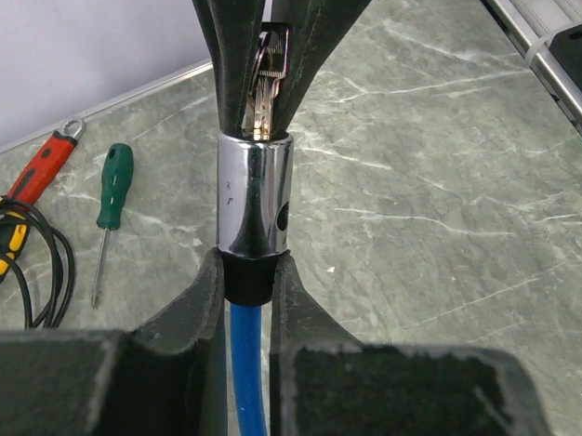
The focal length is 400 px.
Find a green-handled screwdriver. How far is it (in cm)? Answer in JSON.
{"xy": [117, 166], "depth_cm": 39.0}
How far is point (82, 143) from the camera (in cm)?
45.1
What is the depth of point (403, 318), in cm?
28.7
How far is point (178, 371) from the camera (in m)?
0.043
